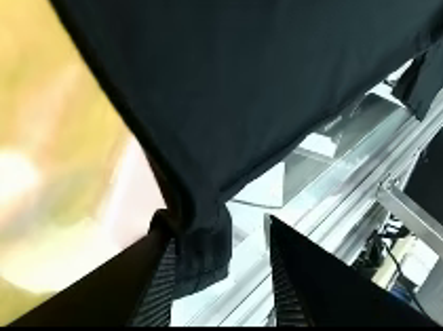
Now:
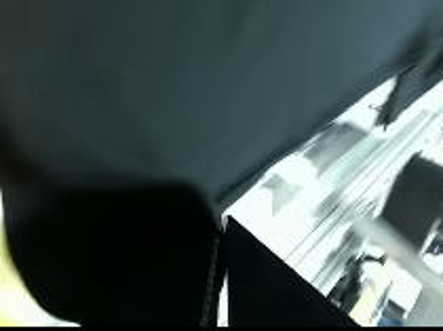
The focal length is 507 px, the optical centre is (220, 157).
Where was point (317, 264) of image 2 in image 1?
[337, 241]
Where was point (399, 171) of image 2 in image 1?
[426, 146]
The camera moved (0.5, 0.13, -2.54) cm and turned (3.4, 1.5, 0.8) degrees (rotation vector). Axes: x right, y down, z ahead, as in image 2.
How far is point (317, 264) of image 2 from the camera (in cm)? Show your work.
In image 1: (337, 241)
Lens distortion: small
Corrected for the turn = (337, 241) rotated by (-3.4, -1.5, -0.8) degrees = (326, 270)
Parallax in x = 326 - 317 = 9 px, too small to triangulate
Depth ≈ 59.1 cm
